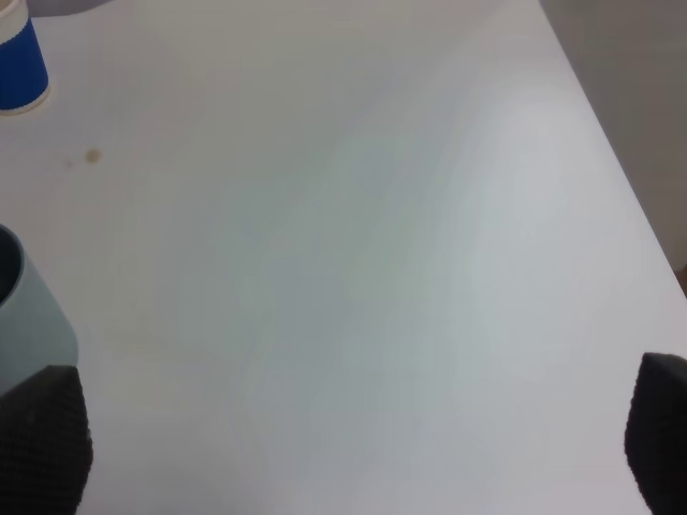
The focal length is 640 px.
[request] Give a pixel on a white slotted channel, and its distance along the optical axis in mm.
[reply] No white slotted channel in view.
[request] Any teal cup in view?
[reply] Yes.
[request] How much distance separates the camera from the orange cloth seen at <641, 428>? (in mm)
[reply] Not in the image.
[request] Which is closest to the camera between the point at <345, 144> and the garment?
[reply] No garment visible.
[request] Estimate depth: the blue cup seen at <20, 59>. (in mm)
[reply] 475 mm.
